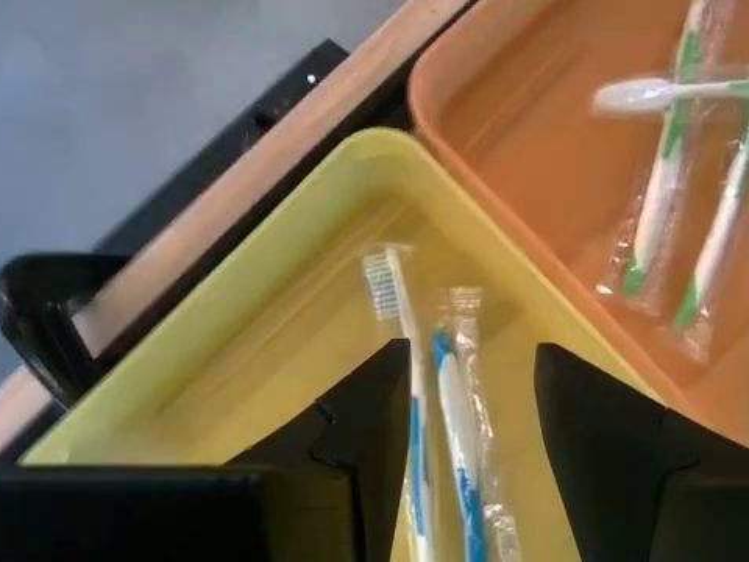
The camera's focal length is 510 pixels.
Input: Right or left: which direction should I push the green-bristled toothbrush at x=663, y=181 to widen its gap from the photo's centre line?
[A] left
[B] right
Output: [B]
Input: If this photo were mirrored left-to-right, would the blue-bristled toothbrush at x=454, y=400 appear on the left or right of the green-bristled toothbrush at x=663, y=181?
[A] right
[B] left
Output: [A]
